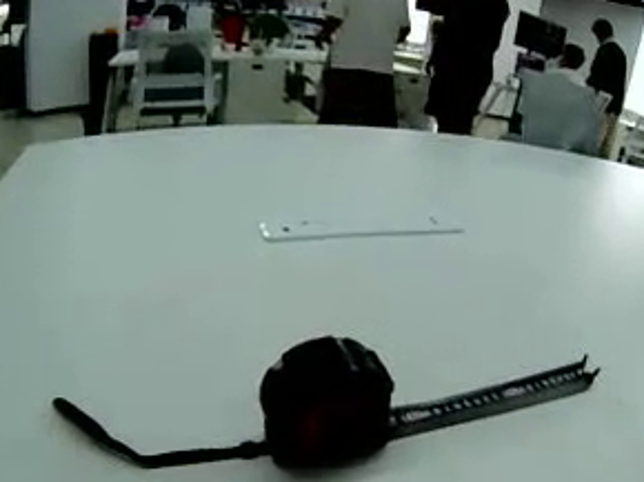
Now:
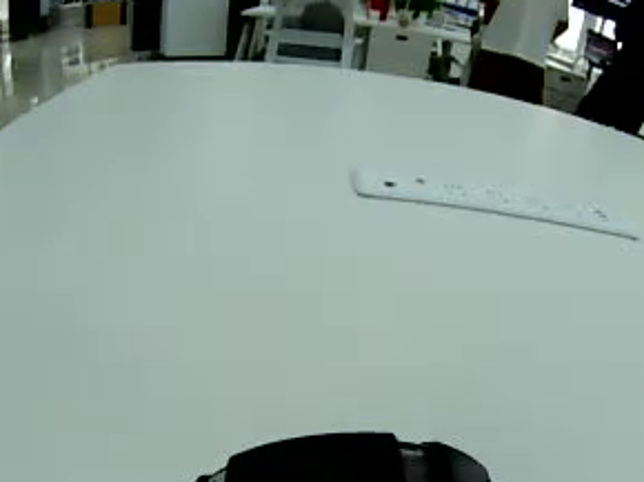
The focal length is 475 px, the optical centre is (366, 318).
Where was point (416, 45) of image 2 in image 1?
[271, 72]
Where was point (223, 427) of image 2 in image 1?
[252, 371]
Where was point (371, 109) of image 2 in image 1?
[261, 163]
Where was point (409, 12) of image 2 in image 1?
[262, 40]
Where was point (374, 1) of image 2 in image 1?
[228, 33]
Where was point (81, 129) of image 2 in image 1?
[52, 212]
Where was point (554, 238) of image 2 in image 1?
[405, 241]
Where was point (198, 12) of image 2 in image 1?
[61, 64]
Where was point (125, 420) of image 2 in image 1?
[200, 380]
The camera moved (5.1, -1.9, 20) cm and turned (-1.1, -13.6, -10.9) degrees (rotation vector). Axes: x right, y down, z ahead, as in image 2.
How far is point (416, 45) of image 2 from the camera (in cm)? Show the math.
Same point in image 1: (271, 72)
Lens distortion: too large to triangulate
Depth: about 274.0 cm
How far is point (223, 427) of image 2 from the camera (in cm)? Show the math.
Same point in image 1: (252, 371)
Lens distortion: too large to triangulate
Depth: about 18.6 cm
